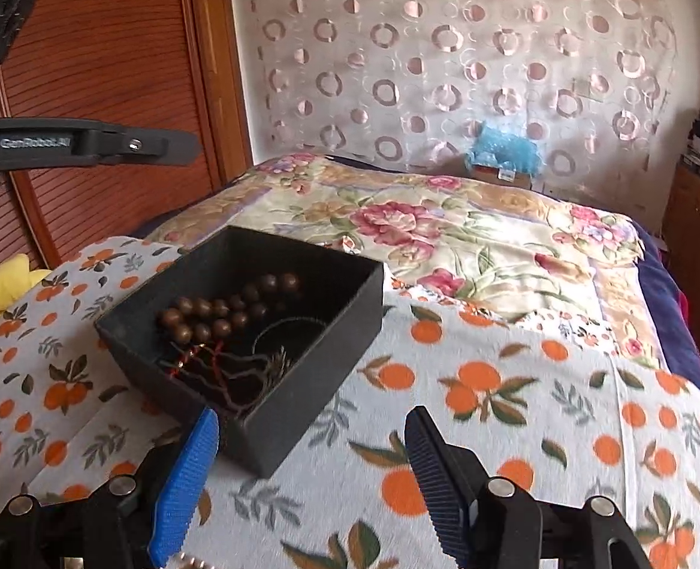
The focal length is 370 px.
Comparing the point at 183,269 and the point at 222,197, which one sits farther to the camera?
the point at 222,197

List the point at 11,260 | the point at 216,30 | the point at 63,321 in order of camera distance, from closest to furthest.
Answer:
1. the point at 63,321
2. the point at 11,260
3. the point at 216,30

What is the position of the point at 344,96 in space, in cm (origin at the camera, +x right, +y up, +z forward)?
(-0.9, 104.0, 185.3)

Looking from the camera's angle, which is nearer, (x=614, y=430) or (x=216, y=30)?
(x=614, y=430)

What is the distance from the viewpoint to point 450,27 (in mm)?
1448

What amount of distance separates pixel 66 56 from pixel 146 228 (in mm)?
567

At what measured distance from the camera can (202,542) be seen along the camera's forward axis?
133 mm

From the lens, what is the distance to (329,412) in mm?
197

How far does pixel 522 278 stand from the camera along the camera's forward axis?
0.785m

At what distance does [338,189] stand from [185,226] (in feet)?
1.741

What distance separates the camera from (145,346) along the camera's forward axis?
215mm

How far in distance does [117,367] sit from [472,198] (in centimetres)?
112.2

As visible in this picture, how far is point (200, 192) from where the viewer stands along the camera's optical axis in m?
1.222

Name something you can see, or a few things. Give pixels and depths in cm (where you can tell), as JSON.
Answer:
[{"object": "black box", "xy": [313, 390], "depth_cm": 17.7}, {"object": "brown bead bracelet", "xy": [226, 308]}]

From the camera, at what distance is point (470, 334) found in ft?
0.794

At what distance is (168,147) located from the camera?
0.516 feet

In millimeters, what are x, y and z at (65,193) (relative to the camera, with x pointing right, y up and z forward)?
(-716, 257, 721)

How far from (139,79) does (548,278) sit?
1.230 metres
